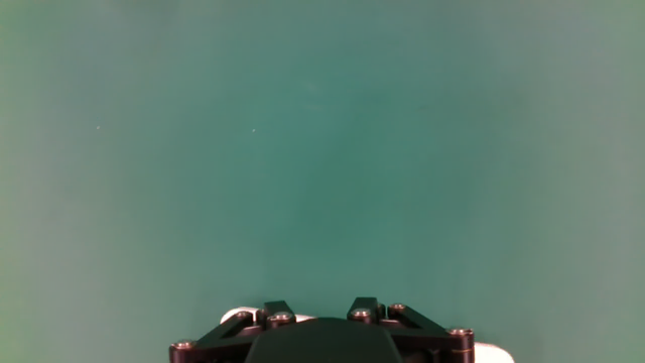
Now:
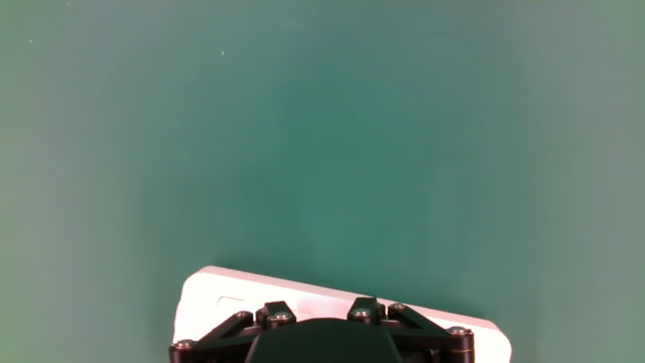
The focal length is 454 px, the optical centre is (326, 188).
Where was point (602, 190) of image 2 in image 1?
[578, 226]
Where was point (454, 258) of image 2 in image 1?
[456, 291]
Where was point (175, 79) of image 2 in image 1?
[215, 151]
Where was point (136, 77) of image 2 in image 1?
[183, 151]
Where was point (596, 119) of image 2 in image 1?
[564, 167]
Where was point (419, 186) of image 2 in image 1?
[421, 229]
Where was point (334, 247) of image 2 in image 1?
[350, 286]
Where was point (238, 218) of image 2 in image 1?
[266, 263]
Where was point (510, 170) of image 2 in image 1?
[497, 213]
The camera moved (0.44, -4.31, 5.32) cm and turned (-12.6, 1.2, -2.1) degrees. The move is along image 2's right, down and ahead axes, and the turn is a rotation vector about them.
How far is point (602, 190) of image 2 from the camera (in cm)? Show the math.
In image 1: (578, 226)
Lens distortion: small
Without the rotation = (578, 226) rotated by (12.6, -1.2, 2.1) degrees = (567, 135)
Parallax in y = 135 - 190 = -55 px
Pixels from centre = 135 - 188 = -53 px
Depth = (focal length × move down - pixels from centre × move ahead) / parallax = (454 × (-4.31) - (-53) × 5.32) / (-55) = (-1956.74 - (-281.96)) / (-55) = -1674.78 / (-55) = 30.5 cm
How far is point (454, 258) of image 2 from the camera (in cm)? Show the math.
In image 1: (456, 291)
Lens distortion: small
Without the rotation = (456, 291) rotated by (12.6, -1.2, 2.1) degrees = (441, 194)
Parallax in y = 194 - 258 = -64 px
Pixels from centre = 194 - 188 = 6 px
Depth = (focal length × move down - pixels from centre × move ahead) / parallax = (454 × (-4.31) - 6 × 5.32) / (-64) = (-1956.74 - 31.92) / (-64) = -1988.66 / (-64) = 31.1 cm
